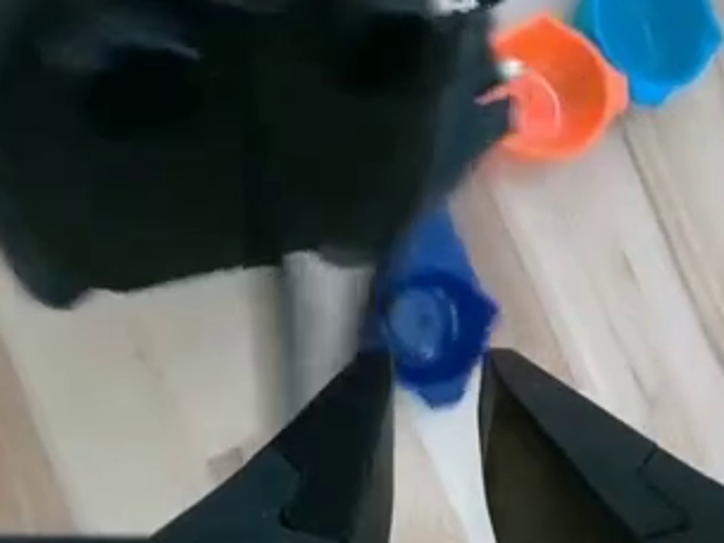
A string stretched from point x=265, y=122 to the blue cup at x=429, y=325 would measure 24.3 cm.
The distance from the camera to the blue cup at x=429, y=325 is 33.5 cm.
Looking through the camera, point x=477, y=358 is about 33.7 cm away.
